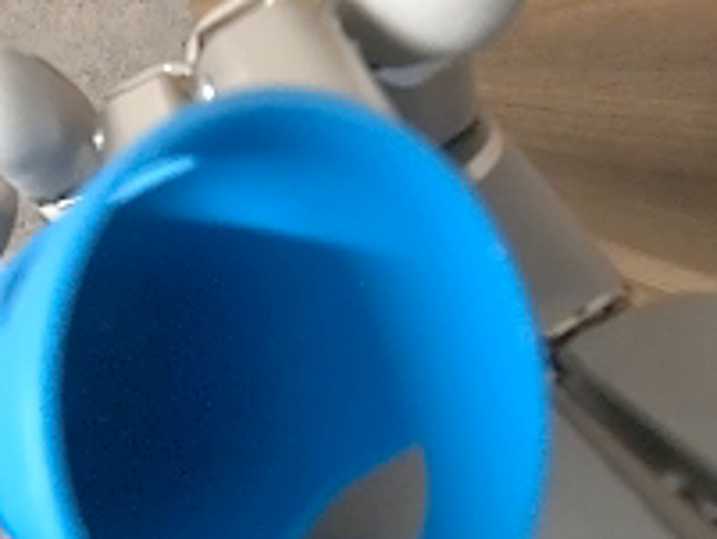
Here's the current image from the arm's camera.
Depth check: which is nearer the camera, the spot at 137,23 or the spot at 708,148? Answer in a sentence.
In this photo, of the spot at 137,23 and the spot at 708,148, the one closer to the camera is the spot at 708,148.
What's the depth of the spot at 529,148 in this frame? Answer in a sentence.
The spot at 529,148 appears at a camera distance of 38.6 centimeters.
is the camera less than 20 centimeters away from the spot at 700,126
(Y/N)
N
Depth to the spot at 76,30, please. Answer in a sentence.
The estimated depth of the spot at 76,30 from the camera is 73.5 centimeters.
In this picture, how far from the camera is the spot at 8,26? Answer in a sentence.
From where the picture was taken, the spot at 8,26 is about 70.3 centimeters away.
